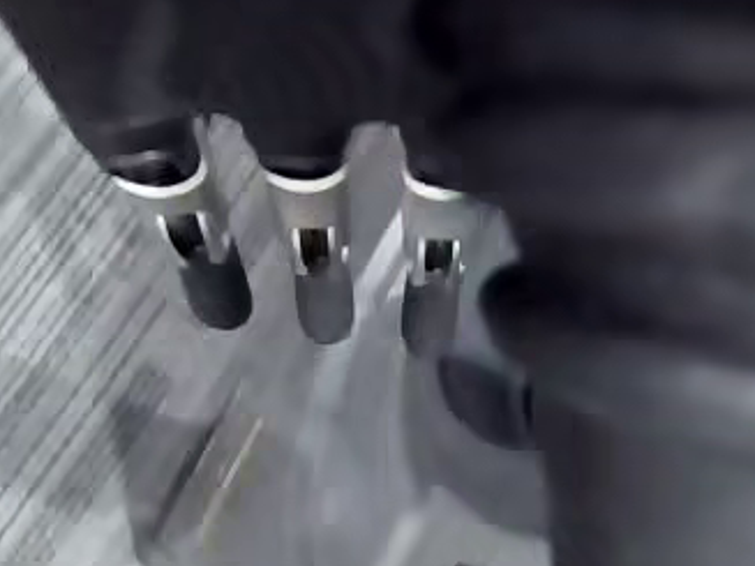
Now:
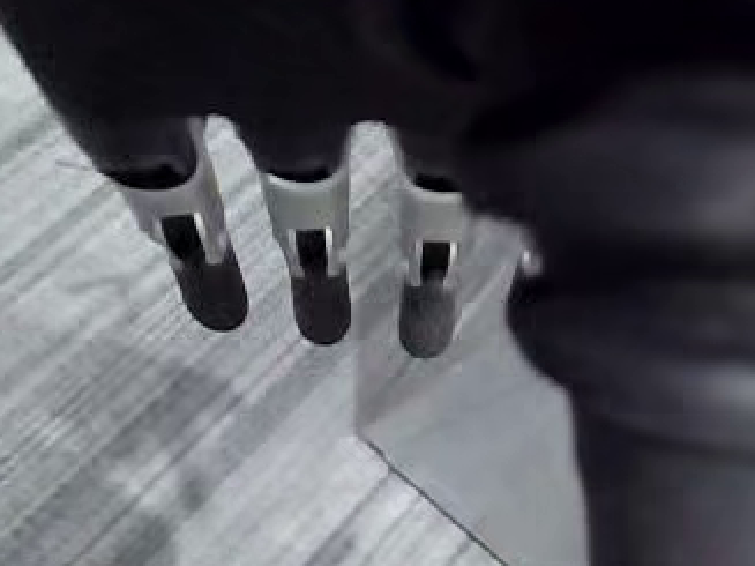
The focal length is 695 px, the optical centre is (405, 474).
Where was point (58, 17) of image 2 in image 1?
on the gripper
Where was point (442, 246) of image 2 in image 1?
on the gripper
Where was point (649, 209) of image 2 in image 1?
on the gripper
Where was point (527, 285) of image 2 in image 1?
on the gripper
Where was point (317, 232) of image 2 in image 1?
on the gripper
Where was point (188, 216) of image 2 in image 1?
on the gripper
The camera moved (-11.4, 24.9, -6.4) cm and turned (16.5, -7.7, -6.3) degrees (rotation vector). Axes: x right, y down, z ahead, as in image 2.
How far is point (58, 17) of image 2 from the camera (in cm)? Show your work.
Match in image 1: it moves with the camera, so can't triangulate
Estimated depth: about 6.5 cm
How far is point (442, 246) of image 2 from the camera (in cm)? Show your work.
Match in image 1: it moves with the camera, so can't triangulate
Estimated depth: about 14.3 cm
